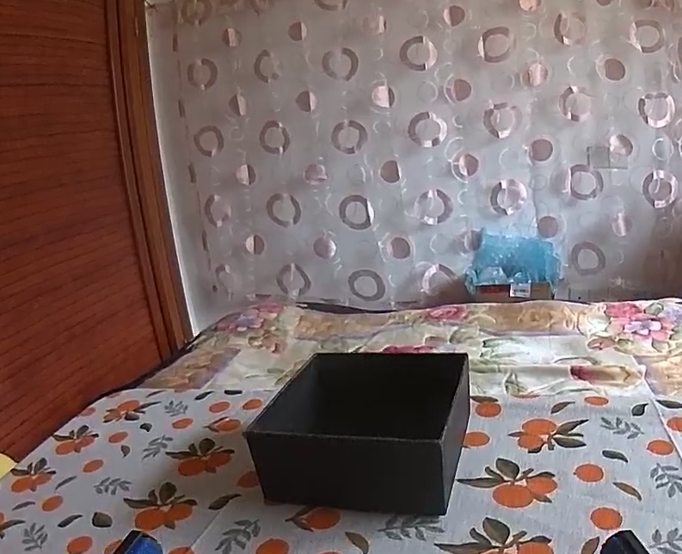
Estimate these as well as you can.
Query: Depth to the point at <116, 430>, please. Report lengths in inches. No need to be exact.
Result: Approximately 19 in.
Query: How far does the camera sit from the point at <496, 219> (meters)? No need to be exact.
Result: Somewhere near 2.13 m.
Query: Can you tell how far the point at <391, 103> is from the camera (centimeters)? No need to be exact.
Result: The camera is 210 cm from the point at <391, 103>.
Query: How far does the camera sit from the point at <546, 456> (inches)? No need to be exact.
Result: Its depth is about 13 in.
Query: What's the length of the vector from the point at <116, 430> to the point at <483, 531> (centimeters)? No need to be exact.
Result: Roughly 37 cm.
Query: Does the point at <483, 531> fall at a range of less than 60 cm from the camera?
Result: Yes.
